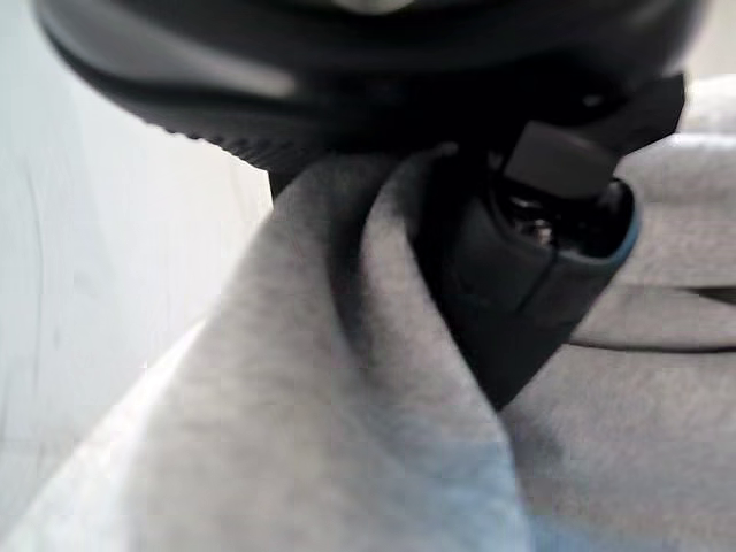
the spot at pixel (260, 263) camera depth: 6.2 centimeters
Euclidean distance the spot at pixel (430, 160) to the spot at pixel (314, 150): 2.5 centimeters
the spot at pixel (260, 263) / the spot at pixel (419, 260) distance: 2.9 centimeters
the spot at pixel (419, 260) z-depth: 6.8 centimeters
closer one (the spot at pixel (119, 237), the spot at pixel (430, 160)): The spot at pixel (430, 160)
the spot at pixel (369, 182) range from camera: 7.7 centimeters
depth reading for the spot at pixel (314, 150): 7.3 centimeters
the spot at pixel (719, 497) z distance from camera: 9.0 centimeters
